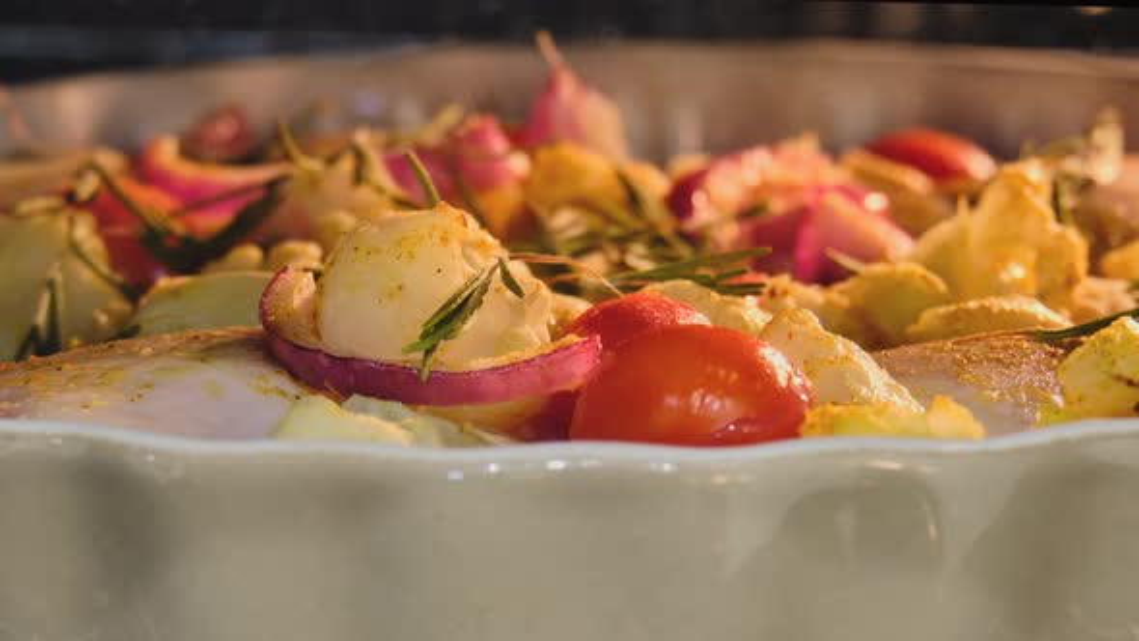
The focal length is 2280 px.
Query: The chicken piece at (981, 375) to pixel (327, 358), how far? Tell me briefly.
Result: About 10.1 cm.
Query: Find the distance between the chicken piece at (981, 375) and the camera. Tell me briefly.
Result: Roughly 35.3 cm from the viewpoint.
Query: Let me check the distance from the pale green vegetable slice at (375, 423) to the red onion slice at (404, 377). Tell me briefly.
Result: My estimate is 1.6 cm.
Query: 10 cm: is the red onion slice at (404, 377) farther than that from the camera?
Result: Yes
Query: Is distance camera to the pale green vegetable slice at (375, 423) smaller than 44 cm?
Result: Yes
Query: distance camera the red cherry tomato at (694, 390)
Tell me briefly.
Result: Maybe 32.4 cm.
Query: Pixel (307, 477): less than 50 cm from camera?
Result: Yes
